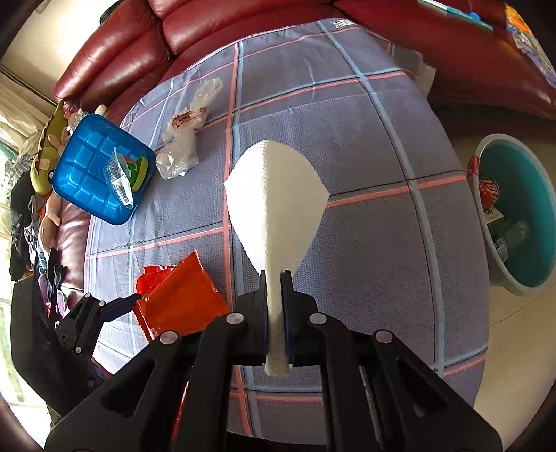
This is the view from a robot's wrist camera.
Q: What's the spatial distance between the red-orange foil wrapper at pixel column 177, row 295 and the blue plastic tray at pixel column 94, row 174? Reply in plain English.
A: Measured point to point, the red-orange foil wrapper at pixel column 177, row 295 and the blue plastic tray at pixel column 94, row 174 are 259 millimetres apart.
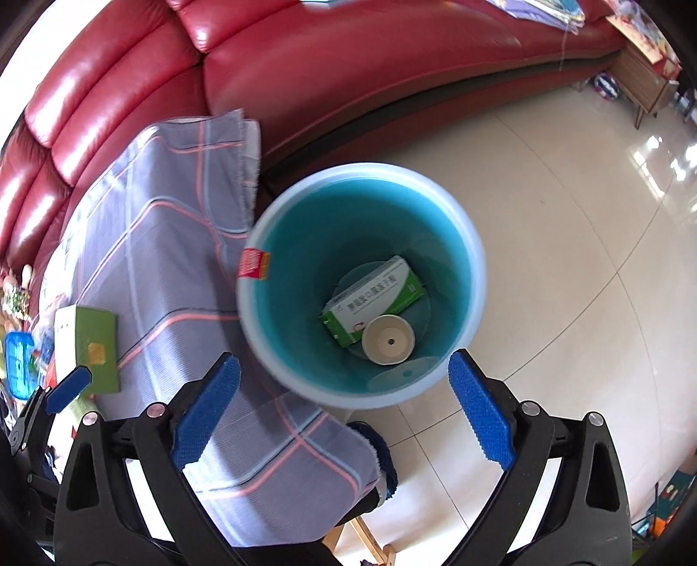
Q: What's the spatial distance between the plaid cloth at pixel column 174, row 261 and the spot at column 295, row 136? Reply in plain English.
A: Measured point to point, the plaid cloth at pixel column 174, row 261 and the spot at column 295, row 136 are 303 millimetres apart.
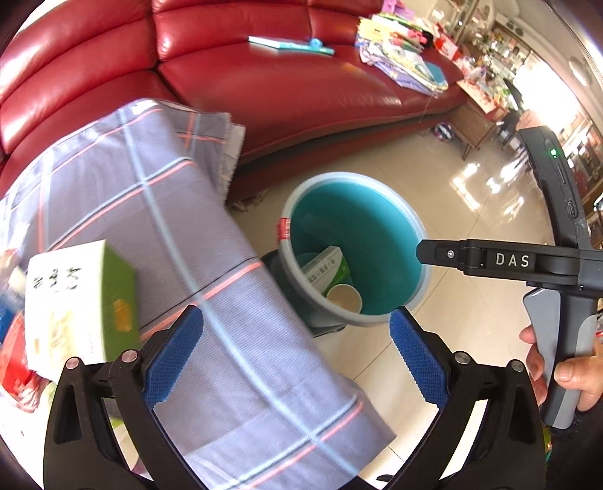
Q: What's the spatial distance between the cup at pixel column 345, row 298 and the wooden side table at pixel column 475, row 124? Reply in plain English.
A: Measured point to point, the cup at pixel column 345, row 298 and the wooden side table at pixel column 475, row 124 are 1689 millimetres apart.
